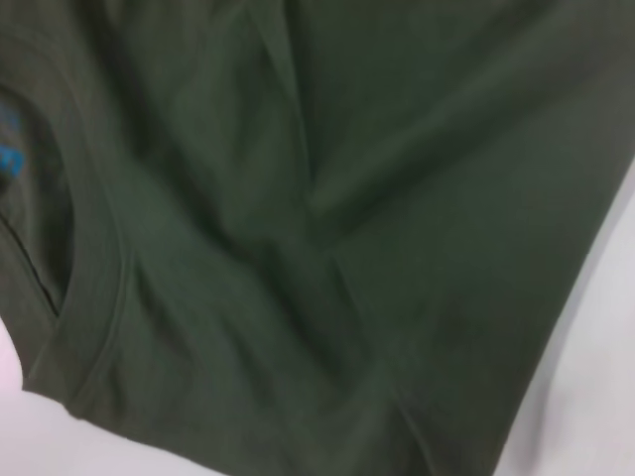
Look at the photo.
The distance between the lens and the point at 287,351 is 22.5 centimetres.
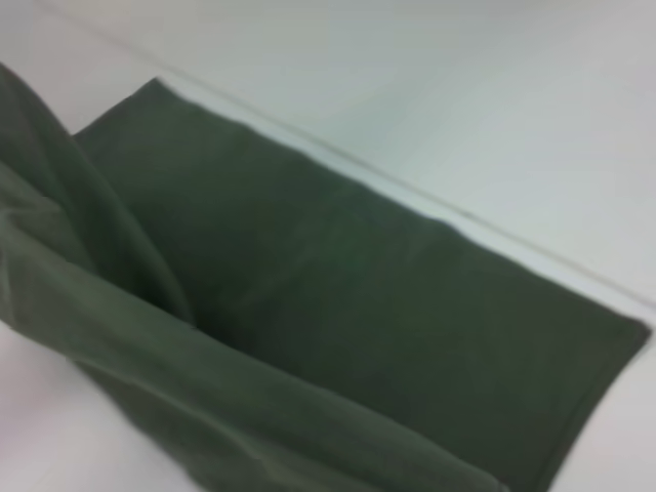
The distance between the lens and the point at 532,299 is 45.0 centimetres.
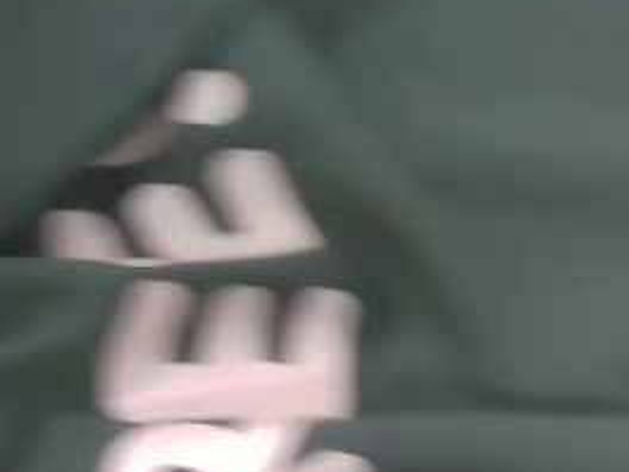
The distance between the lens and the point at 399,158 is 34.5 centimetres.
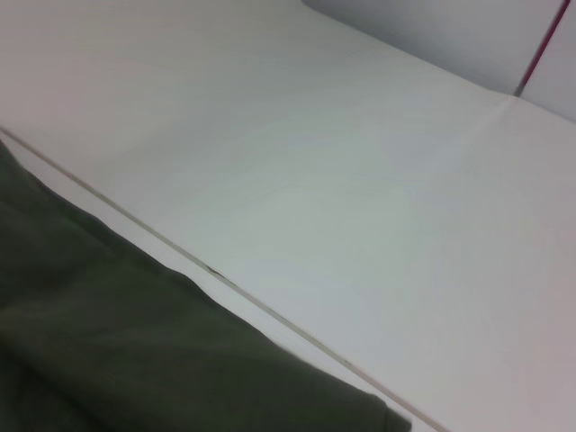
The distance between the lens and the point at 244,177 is 48.8 centimetres.
